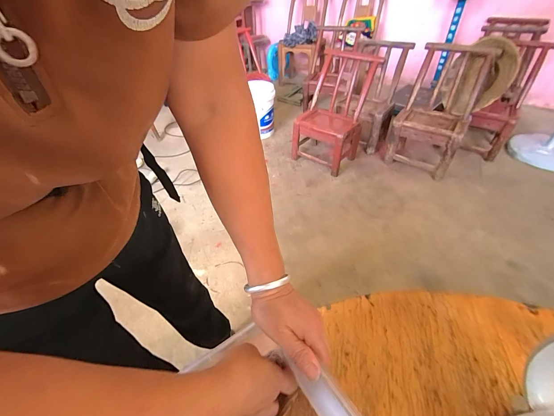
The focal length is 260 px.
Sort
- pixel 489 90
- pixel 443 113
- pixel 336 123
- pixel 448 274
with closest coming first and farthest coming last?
pixel 448 274, pixel 489 90, pixel 443 113, pixel 336 123

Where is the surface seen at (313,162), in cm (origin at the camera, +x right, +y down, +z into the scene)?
(24.8, -30.5, 174.7)

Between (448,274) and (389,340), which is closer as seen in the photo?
(389,340)

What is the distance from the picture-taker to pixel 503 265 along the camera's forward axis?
126.2 cm

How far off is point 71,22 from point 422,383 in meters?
0.52

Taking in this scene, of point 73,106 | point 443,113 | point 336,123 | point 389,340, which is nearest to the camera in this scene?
point 73,106

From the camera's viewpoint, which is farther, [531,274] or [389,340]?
[531,274]

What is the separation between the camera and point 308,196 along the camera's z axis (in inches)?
63.30

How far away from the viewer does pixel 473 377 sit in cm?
36.7

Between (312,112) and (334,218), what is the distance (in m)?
0.71

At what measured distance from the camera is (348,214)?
1482 millimetres

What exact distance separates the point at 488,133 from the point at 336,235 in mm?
1426

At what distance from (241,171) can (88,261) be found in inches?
8.40

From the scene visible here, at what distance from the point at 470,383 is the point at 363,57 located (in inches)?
66.47

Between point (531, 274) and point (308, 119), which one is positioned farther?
point (308, 119)

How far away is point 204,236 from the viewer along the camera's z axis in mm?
1381

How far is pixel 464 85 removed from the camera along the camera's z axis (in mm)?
1436

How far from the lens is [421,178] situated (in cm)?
165.9

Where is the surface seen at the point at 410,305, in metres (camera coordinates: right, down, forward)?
(0.229, 0.167, 0.445)

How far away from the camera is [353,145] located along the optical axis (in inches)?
70.14

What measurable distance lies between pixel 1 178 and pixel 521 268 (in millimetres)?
1754

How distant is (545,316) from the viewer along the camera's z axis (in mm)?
409

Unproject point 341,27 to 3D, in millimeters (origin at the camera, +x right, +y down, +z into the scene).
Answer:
(578, -1612, 2309)
